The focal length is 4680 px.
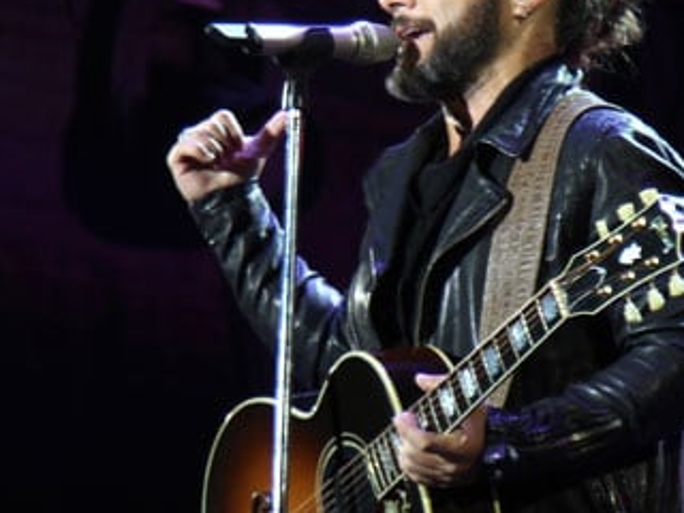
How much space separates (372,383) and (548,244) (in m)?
0.32

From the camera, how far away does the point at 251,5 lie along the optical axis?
15.2 m

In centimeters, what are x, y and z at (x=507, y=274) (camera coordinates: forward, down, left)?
(677, 3, -24)

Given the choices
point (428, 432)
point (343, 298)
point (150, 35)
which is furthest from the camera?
point (150, 35)

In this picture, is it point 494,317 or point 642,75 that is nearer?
point 494,317

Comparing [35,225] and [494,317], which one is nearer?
[494,317]

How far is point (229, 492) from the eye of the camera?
7688 millimetres

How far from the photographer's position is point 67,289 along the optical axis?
15068 mm

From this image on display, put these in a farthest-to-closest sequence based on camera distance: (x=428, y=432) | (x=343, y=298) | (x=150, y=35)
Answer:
(x=150, y=35)
(x=343, y=298)
(x=428, y=432)

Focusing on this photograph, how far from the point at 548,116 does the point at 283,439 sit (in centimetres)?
90

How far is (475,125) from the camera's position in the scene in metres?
7.39

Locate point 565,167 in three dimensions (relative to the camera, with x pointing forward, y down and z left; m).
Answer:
(6.83, -0.13, -0.33)

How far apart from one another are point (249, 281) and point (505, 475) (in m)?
1.72

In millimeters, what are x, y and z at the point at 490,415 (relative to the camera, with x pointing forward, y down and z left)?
(6247, 213, -199)

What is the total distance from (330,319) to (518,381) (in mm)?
1272

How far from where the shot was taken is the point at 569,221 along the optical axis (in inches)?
266

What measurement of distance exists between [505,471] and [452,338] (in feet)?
2.61

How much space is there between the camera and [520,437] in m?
6.23

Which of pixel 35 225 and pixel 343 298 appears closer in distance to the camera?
pixel 343 298

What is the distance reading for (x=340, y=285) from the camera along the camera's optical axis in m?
15.4

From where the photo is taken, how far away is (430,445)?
6090mm

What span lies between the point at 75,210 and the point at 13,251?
0.24m

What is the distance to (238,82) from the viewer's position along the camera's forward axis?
14.9 metres
